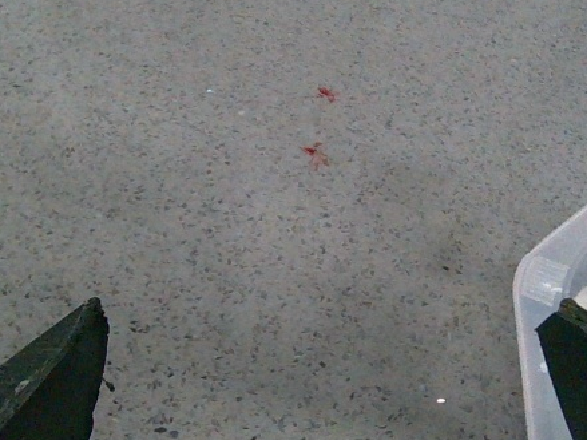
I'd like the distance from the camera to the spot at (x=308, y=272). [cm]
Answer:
Somewhere near 24.0 centimeters.
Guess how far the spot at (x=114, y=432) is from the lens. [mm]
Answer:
Somewhere near 196 millimeters.
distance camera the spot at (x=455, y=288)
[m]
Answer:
0.241 meters.
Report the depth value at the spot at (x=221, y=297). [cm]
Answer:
About 23.0 centimeters from the camera.
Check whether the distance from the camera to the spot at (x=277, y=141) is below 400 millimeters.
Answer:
yes
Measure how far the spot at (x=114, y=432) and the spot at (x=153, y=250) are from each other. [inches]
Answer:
Somewhere around 3.1 inches.
